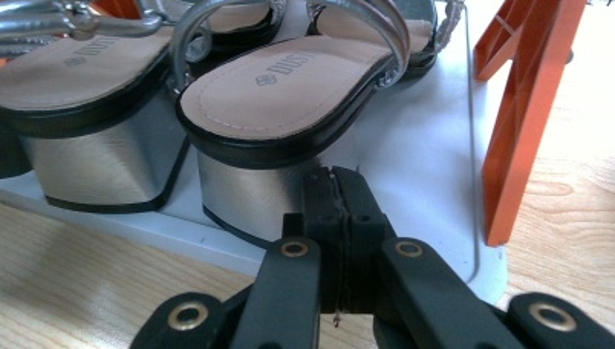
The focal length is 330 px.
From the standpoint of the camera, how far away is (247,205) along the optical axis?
0.095 m

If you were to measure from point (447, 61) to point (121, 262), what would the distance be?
20.7 cm

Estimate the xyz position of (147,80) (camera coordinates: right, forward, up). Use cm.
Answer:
(-5.5, 11.3, 3.2)

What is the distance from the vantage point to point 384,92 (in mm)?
189

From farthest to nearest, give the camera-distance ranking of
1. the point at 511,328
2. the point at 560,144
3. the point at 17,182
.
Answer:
the point at 560,144
the point at 17,182
the point at 511,328

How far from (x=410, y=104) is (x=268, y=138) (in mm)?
125

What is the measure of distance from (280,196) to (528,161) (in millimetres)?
85

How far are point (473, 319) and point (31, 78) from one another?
0.141m

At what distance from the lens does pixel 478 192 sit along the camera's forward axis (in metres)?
0.139

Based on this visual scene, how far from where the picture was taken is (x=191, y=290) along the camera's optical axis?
125mm

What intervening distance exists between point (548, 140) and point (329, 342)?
152 mm

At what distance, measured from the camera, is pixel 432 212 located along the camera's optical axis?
0.135 metres

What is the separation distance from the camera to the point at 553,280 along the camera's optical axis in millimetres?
125

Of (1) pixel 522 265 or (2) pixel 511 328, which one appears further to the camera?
(1) pixel 522 265

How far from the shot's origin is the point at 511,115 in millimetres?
125

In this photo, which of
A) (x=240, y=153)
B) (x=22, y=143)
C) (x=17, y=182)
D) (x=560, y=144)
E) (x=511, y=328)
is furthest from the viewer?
(x=560, y=144)

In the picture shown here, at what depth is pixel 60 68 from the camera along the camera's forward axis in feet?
0.369

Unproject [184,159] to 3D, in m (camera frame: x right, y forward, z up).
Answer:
(-0.057, 0.153, 0.007)

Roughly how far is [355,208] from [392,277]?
1.9 centimetres

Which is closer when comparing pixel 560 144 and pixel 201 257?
pixel 201 257

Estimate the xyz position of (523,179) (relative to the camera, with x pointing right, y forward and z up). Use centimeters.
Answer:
(7.4, 11.4, -0.2)

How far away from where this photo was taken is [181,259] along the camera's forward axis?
0.437 ft
